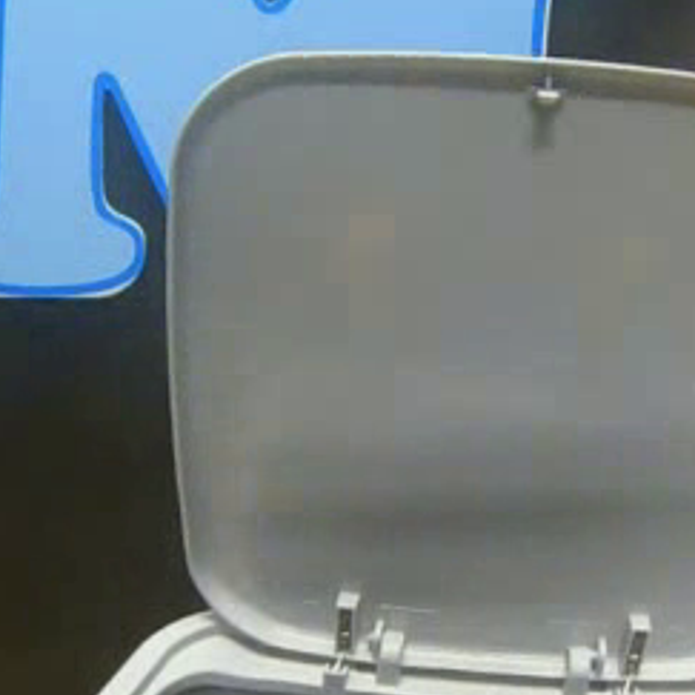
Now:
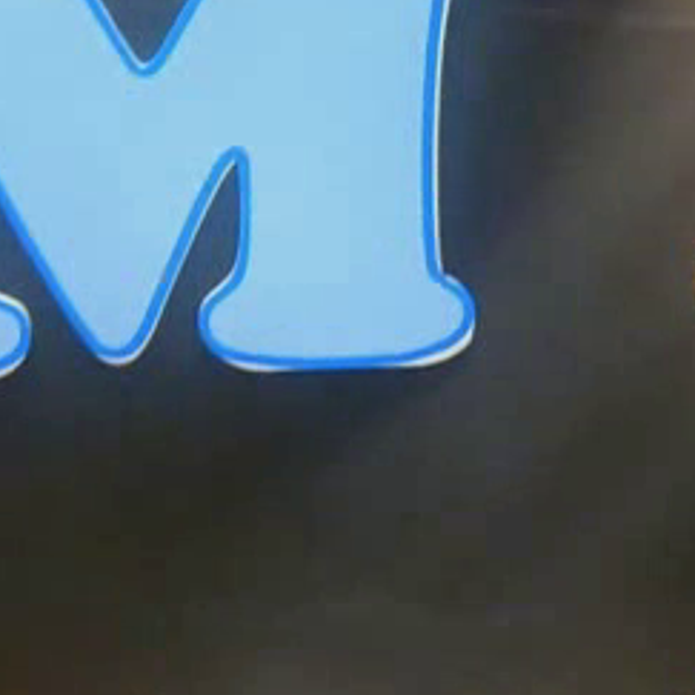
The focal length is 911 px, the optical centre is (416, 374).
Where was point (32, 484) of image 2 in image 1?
[135, 406]
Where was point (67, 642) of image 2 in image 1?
[151, 571]
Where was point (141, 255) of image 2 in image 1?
hidden
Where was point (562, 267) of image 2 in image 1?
hidden
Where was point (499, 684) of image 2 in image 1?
hidden
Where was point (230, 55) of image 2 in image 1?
out of view
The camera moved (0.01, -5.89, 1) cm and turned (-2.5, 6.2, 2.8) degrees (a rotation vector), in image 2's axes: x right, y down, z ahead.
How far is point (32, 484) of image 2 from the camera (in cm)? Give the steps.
In image 1: (135, 406)
Lens distortion: too large to triangulate
Depth by eye: about 45.4 cm
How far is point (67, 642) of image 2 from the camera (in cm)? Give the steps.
In image 1: (151, 571)
Lens distortion: too large to triangulate
Depth by eye: about 48.0 cm
